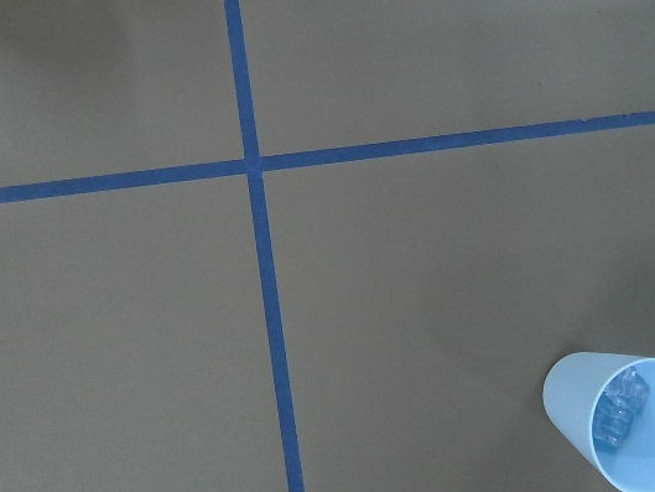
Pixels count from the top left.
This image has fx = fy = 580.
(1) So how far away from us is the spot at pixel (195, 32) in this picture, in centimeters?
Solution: 38.2 cm
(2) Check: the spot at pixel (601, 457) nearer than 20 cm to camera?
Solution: no
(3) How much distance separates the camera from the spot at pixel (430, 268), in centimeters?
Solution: 39.1 cm
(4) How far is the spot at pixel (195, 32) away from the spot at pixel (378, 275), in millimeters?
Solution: 202 mm
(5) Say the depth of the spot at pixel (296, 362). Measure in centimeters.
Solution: 38.5 cm
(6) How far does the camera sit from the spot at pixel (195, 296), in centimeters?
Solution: 38.1 cm
